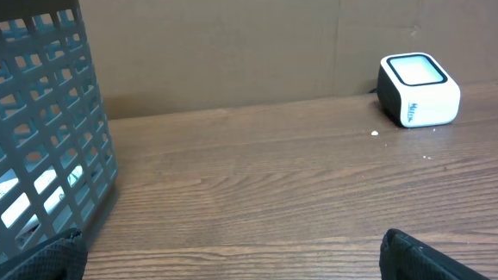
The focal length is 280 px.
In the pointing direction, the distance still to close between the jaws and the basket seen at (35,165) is 0.129 meters.
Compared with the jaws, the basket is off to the left.
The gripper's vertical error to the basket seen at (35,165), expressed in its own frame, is 0.045 meters down.
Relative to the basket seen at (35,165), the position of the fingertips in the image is lower.
